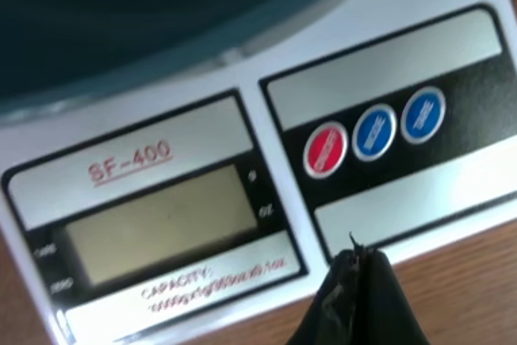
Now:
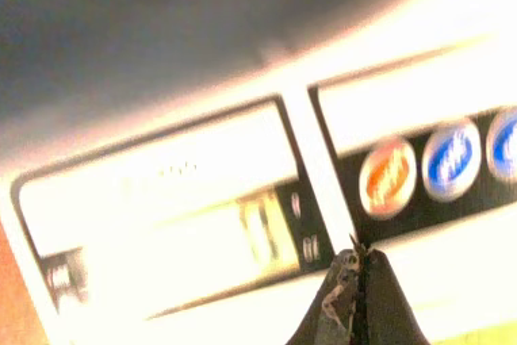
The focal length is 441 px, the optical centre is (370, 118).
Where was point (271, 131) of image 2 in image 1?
[229, 117]
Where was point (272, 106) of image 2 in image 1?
[231, 97]
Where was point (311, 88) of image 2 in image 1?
[262, 81]
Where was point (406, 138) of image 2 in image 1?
[338, 117]
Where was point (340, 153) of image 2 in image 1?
[286, 132]
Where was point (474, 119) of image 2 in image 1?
[390, 102]
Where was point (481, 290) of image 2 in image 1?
[403, 233]
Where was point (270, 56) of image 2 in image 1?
[228, 59]
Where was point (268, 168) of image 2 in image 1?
[228, 147]
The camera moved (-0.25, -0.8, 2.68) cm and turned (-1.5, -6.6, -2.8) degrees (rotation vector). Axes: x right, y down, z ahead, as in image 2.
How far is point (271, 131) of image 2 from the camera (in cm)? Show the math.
Match in image 1: (229, 117)
Lens distortion: small
With the camera's turn undone = (229, 117) rotated by (1.5, 6.6, 2.8) degrees = (284, 100)
Shift in y = 100 - 131 = -31 px
Pixels from centre = 100 - 118 = -18 px
Depth = (focal length · move down - pixels from centre · move ahead) / shift = (441 · (-0.8) - (-18) · 2.68) / (-31) = (-352.8 - (-48.24)) / (-31) = -304.56 / (-31) = 9.8 cm
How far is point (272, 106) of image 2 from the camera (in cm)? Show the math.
Match in image 1: (231, 97)
Lens distortion: small
With the camera's turn undone = (231, 97) rotated by (1.5, 6.6, 2.8) degrees = (286, 81)
Shift in y = 81 - 106 = -25 px
Pixels from centre = 81 - 118 = -37 px
Depth = (focal length · move down - pixels from centre · move ahead) / shift = (441 · (-0.8) - (-37) · 2.68) / (-25) = (-352.8 - (-99.16)) / (-25) = -253.64 / (-25) = 10.1 cm
